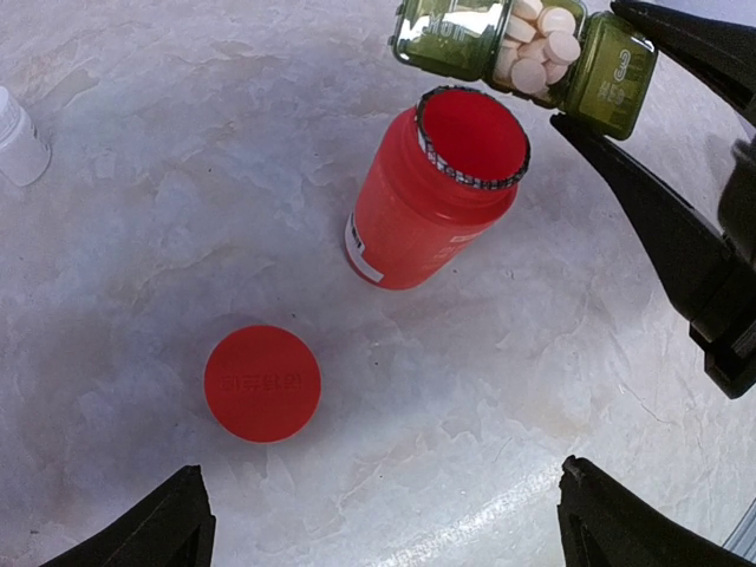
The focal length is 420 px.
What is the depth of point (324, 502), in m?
0.178
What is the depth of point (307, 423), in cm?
18.7
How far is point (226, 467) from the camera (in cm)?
17.2
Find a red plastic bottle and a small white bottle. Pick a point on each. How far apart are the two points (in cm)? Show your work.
Red plastic bottle: pixel (450, 164), depth ≈ 12.3 cm
Small white bottle: pixel (25, 154), depth ≈ 16.1 cm
Offset in the image plane ≈ 21.7 cm
Depth offset = 16.1 − 12.3 = 3.8 cm
Total distance = √(offset in the image plane² + depth offset²) = √(21.7² + 3.8²) = 22.0 cm
